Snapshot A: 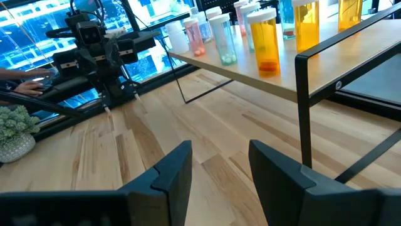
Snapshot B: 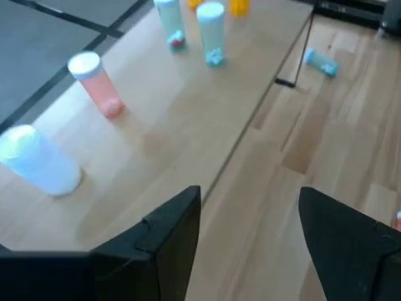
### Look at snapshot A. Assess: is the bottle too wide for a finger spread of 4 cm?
no

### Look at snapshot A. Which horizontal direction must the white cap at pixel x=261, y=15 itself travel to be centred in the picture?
left

